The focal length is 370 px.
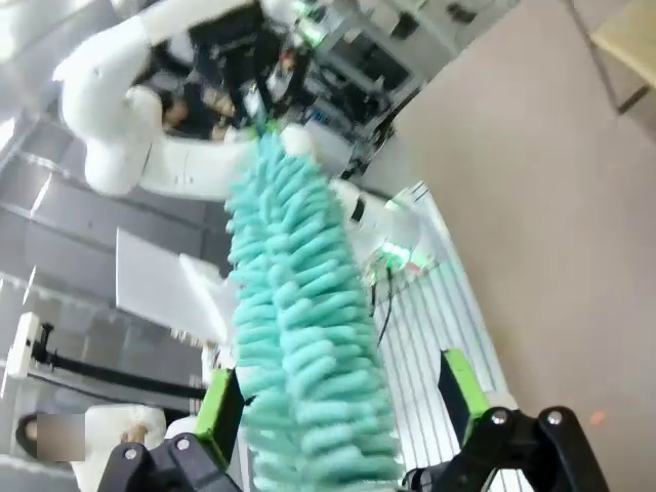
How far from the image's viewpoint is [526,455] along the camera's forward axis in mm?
90

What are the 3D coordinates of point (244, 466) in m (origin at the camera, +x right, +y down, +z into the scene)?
(-0.237, 0.602, 0.904)

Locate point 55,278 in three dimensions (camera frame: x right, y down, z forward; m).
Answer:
(-2.146, 0.196, 2.348)

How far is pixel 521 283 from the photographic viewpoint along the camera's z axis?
49.0cm

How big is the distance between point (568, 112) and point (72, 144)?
365.9cm

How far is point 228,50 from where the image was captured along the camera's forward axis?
27.3cm

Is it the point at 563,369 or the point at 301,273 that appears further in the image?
the point at 563,369

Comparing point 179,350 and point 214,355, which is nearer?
point 214,355

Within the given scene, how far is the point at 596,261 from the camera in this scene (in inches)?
16.02

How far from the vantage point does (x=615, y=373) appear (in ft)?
1.114

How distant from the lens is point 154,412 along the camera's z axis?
52.35 inches

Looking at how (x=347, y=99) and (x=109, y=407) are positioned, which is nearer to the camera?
(x=109, y=407)

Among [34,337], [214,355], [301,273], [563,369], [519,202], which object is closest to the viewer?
[301,273]

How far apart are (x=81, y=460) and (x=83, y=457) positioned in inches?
0.70

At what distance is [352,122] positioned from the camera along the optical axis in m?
2.303

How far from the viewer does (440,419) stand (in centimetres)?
66.7

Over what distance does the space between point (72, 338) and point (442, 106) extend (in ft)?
9.362

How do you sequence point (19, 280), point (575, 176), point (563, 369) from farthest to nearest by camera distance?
point (19, 280) > point (575, 176) > point (563, 369)

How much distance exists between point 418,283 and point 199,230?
2.959 metres

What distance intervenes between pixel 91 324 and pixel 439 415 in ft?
8.927

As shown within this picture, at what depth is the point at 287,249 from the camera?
21.6cm

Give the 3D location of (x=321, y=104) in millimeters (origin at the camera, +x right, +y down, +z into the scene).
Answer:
(-45, -908, 2125)

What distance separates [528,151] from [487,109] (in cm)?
14.8
